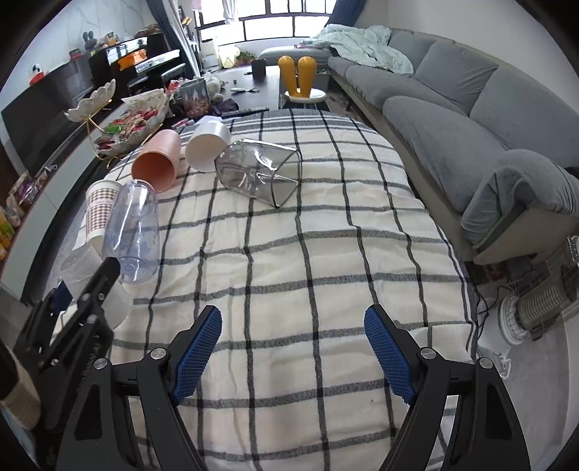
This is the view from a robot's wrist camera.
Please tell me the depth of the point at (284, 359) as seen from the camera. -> 17.2 cm
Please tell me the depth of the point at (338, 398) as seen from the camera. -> 15.1 cm
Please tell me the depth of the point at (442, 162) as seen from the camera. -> 54.0 cm
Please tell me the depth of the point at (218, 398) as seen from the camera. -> 15.1 cm
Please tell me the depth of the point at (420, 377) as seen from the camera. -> 6.2 cm
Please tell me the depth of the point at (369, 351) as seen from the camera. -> 17.2 cm
